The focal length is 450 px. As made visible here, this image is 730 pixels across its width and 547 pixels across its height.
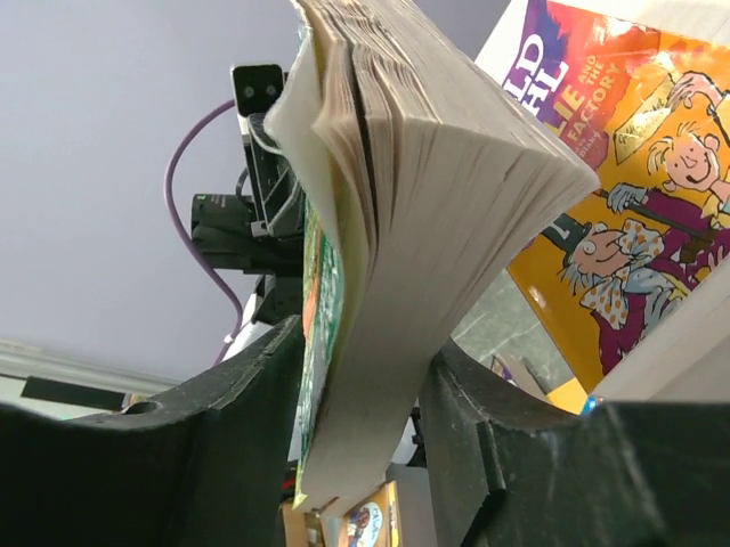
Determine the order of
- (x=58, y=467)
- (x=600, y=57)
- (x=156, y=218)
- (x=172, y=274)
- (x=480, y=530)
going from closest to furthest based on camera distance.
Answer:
(x=58, y=467)
(x=480, y=530)
(x=600, y=57)
(x=156, y=218)
(x=172, y=274)

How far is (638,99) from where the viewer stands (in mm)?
191

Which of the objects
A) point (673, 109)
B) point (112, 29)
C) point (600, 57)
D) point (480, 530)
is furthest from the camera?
point (112, 29)

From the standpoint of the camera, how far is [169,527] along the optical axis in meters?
0.062

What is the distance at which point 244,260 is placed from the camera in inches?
16.82

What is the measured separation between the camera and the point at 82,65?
60.0 cm

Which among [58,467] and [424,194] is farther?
[424,194]

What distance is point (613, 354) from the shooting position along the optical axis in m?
0.176

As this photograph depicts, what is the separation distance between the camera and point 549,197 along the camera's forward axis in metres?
0.090

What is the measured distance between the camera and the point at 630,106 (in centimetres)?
19.4

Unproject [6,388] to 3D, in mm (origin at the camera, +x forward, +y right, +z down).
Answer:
(837, -696, 221)

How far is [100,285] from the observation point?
0.761 meters

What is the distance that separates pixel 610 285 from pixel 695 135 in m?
0.064

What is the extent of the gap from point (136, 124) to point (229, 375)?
0.683 metres

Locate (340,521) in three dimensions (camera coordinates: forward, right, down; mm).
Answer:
(1034, -79, 583)

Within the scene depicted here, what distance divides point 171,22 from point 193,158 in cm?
18.7

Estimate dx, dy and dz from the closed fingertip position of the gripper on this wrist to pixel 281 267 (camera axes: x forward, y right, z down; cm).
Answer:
(28.7, -8.5, -2.2)

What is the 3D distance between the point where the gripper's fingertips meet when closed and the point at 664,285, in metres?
0.114

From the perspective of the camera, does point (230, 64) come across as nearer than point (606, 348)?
No

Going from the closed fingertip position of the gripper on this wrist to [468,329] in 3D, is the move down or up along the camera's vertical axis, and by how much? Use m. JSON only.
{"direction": "down", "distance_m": 0.097}

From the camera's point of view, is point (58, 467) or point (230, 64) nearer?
point (58, 467)

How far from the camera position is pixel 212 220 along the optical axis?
0.405m

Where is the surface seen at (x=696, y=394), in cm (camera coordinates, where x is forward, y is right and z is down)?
(18.2, 13.2, 5.1)

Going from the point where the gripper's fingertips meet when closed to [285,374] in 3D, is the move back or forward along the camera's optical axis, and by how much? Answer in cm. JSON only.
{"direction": "back", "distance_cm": 2.8}

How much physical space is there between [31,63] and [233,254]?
17.61 inches

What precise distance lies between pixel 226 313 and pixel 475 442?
836 millimetres

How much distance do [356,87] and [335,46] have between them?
1.3 cm
